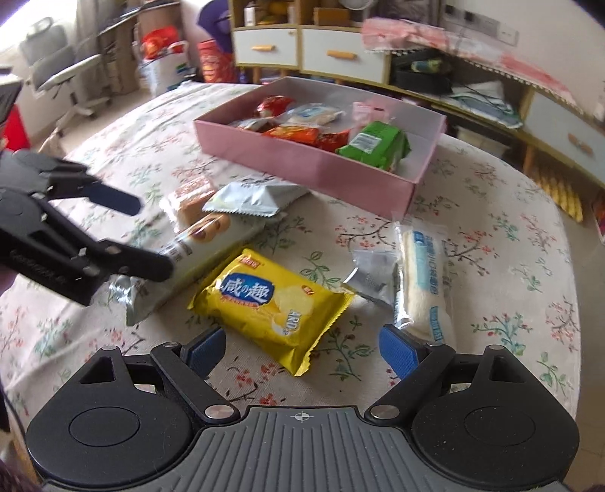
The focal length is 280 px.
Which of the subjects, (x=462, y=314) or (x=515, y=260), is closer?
(x=462, y=314)

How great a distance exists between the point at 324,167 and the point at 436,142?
0.124m

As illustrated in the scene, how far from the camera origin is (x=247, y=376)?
0.155 m

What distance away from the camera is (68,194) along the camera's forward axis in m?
0.151

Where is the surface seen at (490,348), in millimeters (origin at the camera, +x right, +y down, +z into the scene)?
(65, 30, 79)

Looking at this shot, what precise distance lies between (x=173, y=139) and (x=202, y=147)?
8.6cm

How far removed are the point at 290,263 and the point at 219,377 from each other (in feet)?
0.317

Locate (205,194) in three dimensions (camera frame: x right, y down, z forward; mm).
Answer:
(-83, -56, 226)

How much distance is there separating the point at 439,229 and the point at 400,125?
209mm

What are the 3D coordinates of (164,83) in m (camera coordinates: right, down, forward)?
(-0.916, -1.170, 1.429)

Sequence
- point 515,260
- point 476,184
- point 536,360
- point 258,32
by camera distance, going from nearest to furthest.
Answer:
point 536,360 → point 515,260 → point 476,184 → point 258,32

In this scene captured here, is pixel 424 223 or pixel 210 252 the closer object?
pixel 210 252

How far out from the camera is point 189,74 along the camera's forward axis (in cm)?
142.2

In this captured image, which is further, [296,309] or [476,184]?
[476,184]

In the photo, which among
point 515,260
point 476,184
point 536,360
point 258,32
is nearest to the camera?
point 536,360

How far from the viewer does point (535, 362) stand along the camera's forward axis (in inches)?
5.70

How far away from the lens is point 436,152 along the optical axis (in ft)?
1.051

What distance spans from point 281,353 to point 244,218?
0.344 feet

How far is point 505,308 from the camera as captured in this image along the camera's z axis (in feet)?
0.581

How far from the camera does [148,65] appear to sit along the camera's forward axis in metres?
1.297

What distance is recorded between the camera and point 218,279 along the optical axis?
6.86 inches

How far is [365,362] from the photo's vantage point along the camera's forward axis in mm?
160

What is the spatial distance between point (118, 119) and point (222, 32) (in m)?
1.067
